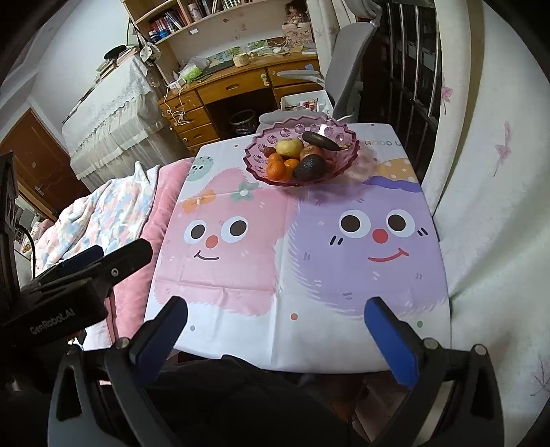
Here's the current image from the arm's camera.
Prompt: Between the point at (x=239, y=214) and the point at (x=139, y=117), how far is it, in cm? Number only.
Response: 140.0

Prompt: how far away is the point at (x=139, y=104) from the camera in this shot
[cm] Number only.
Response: 109.1

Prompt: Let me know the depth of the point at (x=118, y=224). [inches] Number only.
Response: 32.6

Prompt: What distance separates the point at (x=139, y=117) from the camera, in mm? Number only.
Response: 1127

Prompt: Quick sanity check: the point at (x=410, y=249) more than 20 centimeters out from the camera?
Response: yes

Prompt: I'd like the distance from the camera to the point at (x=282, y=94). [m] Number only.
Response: 1.113

